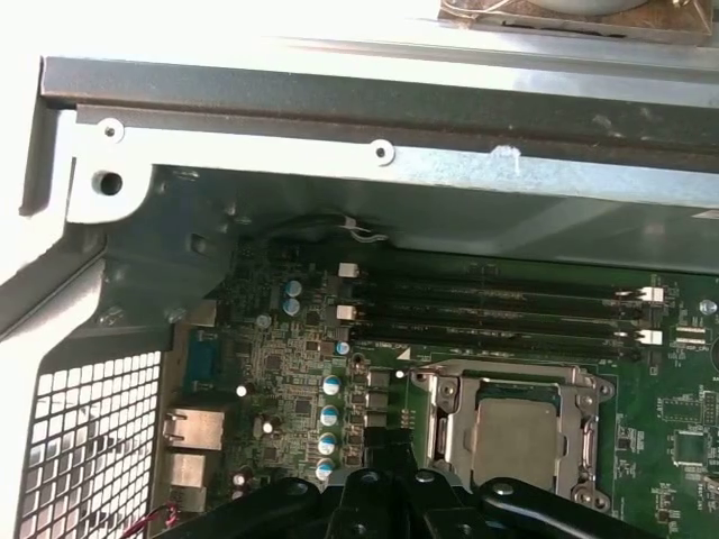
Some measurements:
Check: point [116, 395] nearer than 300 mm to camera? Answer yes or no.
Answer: Yes.
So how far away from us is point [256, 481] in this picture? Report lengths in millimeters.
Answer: Approx. 218 mm.
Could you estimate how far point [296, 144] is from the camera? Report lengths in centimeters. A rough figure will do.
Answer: Approx. 8 cm.
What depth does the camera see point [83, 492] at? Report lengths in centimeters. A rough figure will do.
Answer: Approx. 14 cm.
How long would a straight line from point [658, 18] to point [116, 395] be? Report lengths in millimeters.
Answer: Approx. 339 mm.
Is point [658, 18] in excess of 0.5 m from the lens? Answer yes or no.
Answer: No.
